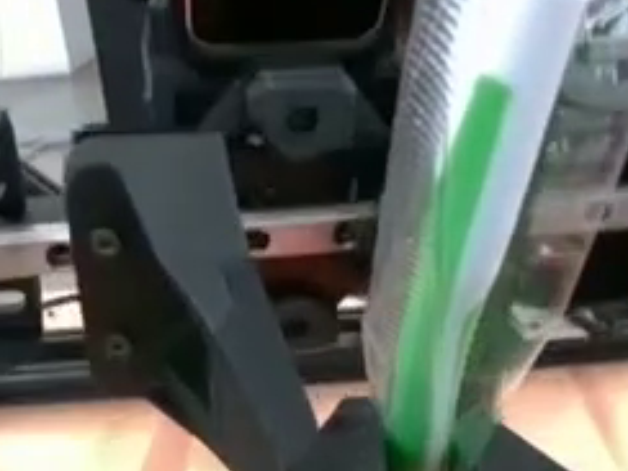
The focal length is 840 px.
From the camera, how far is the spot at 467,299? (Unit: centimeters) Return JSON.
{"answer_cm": 8.2}
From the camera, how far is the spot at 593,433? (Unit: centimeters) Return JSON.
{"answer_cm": 45.8}
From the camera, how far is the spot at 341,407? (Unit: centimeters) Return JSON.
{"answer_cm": 10.0}
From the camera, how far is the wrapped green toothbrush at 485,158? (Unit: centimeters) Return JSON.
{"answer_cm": 7.7}
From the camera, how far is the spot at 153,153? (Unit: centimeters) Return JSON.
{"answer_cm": 15.2}
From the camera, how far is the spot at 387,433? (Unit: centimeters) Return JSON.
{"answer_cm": 9.2}
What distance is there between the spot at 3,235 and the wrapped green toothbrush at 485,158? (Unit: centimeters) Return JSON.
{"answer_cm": 12.2}
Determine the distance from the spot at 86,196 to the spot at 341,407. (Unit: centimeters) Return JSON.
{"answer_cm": 7.3}
